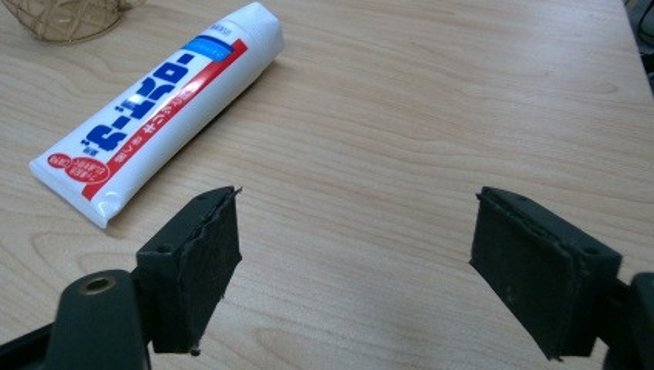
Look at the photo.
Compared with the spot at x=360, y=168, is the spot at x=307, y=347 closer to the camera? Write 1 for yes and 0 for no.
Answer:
1
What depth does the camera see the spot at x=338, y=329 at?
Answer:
13.4 cm
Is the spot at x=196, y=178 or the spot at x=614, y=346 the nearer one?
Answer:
the spot at x=614, y=346
